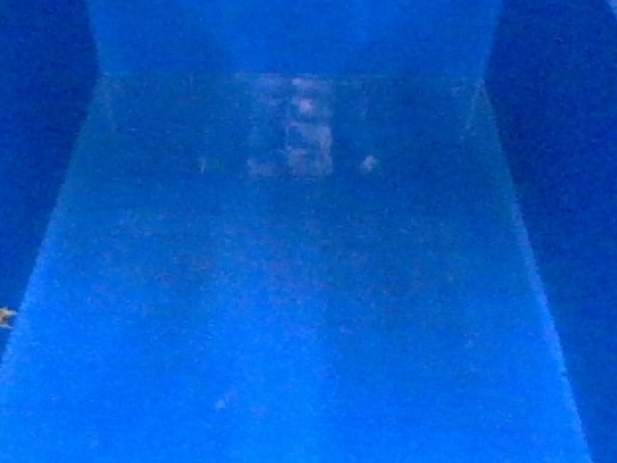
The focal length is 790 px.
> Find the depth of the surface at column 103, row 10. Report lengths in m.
0.61
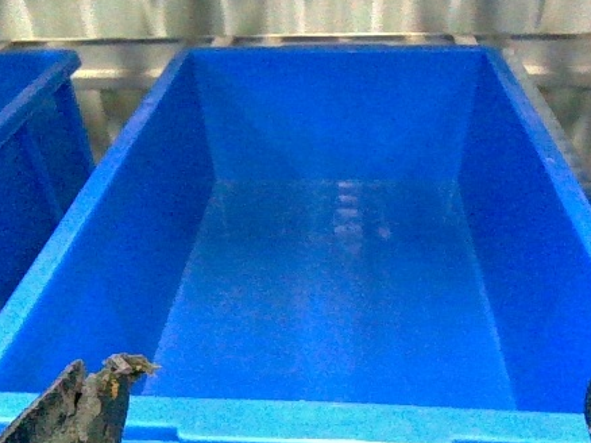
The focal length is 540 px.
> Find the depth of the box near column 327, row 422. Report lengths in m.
0.23
